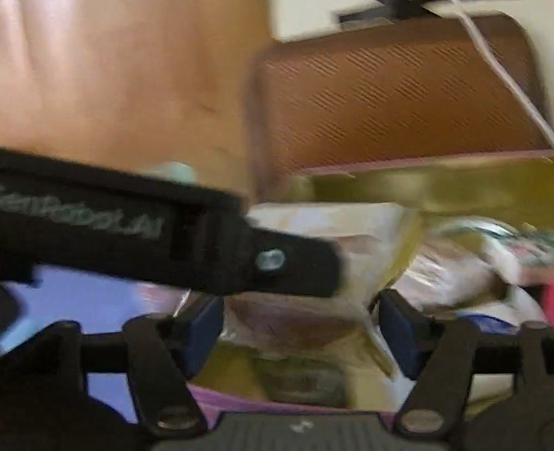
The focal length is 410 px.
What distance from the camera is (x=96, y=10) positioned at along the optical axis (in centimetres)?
48.0

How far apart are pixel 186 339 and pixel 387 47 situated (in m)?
0.407

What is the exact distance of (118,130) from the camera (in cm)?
54.0

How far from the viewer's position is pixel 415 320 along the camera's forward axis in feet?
0.317

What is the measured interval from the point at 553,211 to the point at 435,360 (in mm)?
349

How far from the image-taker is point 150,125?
527 mm

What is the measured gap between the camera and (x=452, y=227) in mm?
357

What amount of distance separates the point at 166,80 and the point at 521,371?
1.700 feet

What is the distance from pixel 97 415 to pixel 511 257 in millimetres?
263

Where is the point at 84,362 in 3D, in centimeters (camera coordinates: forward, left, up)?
(7.9, 4.1, -3.0)

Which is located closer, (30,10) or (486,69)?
(486,69)

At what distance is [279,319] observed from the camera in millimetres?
125

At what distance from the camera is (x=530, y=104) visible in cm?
39.0

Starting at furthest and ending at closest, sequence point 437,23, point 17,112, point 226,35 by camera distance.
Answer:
point 17,112 → point 226,35 → point 437,23

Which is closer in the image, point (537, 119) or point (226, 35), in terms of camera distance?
point (537, 119)

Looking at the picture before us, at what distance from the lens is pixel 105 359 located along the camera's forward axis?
0.082 meters

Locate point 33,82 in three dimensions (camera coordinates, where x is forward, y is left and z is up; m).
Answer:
(0.543, 0.386, 0.216)

